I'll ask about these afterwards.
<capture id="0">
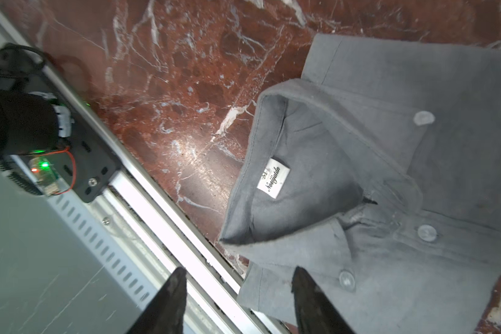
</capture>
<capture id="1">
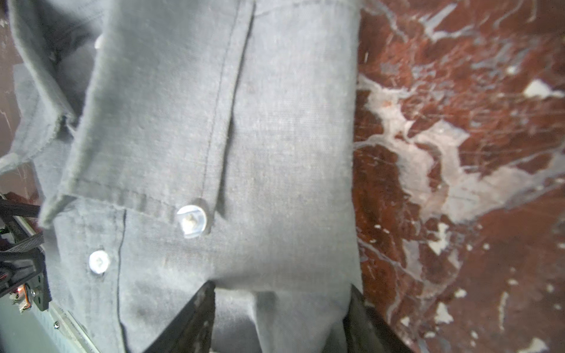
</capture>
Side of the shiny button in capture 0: right.
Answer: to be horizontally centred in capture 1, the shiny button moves right.
